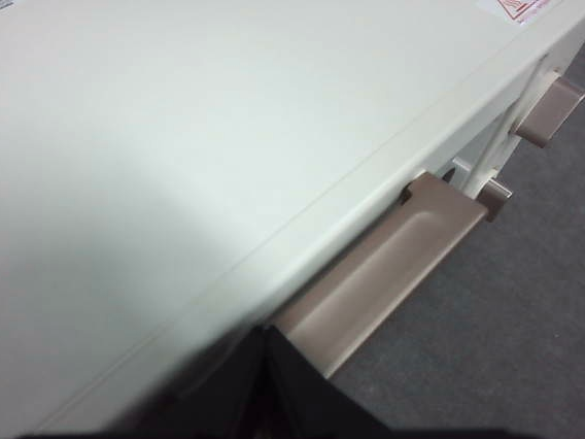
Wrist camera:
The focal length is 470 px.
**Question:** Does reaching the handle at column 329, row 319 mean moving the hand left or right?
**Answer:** right

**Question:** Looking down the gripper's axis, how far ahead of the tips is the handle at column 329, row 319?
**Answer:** 2.1 cm

